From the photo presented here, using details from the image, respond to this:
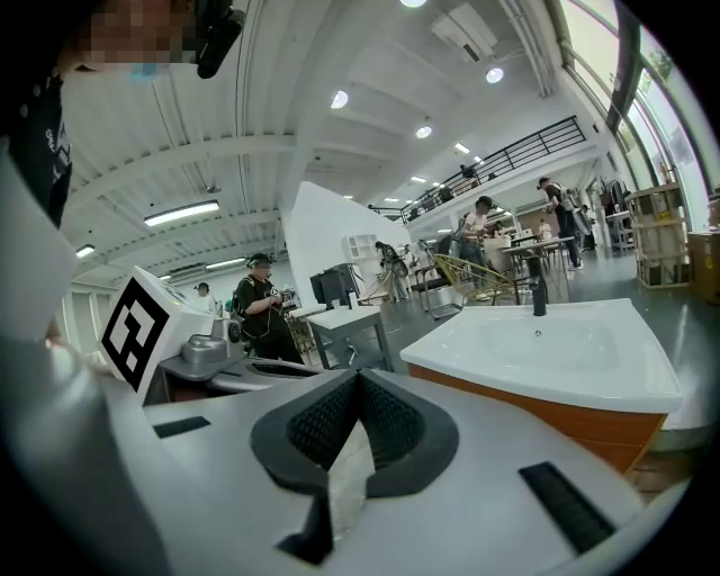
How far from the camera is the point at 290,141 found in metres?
1.56

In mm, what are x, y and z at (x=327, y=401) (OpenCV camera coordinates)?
(-15, 56, 73)

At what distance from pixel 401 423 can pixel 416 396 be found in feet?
0.05

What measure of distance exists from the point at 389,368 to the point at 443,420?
4.398 feet

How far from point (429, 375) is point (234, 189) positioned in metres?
3.29

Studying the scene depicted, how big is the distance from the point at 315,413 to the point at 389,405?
0.04m

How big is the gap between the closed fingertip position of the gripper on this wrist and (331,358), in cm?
175.4

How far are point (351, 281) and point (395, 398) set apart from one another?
9.640ft

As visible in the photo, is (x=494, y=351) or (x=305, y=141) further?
(x=305, y=141)

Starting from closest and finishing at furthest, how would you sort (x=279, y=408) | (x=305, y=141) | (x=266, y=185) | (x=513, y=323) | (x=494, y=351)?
(x=279, y=408) → (x=494, y=351) → (x=513, y=323) → (x=305, y=141) → (x=266, y=185)

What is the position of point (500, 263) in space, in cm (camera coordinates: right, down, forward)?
(140.0, -22.2, 137.7)

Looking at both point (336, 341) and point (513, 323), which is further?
point (336, 341)

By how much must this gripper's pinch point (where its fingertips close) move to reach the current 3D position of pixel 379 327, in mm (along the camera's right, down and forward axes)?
(167, 254, 1117)

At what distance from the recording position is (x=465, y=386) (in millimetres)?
296

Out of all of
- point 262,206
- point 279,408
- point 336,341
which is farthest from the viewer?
point 262,206

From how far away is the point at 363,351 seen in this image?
4.453 feet

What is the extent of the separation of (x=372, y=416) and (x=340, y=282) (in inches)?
109.41

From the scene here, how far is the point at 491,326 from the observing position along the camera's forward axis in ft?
1.42

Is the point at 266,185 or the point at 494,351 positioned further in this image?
the point at 266,185

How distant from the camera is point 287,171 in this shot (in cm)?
203.6

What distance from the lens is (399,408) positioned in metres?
0.07

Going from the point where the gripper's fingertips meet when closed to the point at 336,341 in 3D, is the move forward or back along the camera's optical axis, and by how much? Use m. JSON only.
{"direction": "forward", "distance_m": 0.965}

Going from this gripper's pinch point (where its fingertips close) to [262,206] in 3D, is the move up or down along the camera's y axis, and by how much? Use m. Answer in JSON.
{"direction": "up", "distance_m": 1.665}

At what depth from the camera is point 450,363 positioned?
340mm

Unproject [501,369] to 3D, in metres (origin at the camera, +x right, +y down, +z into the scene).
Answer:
(0.279, 0.162, 0.252)

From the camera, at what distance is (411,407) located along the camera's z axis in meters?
0.06

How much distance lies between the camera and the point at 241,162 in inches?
65.86
